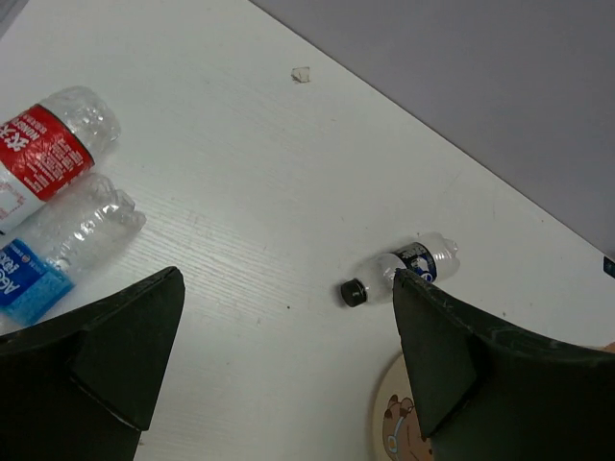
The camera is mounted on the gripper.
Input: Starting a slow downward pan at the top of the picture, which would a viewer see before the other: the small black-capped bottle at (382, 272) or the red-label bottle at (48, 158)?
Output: The red-label bottle.
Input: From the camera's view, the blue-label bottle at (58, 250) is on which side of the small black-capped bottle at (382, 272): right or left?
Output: Left.
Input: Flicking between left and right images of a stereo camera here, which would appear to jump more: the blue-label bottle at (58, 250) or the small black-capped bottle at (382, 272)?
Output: The blue-label bottle.
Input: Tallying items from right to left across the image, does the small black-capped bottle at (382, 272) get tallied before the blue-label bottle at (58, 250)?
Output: Yes.
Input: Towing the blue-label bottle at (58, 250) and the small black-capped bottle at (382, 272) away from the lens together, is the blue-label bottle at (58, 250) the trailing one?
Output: Yes.
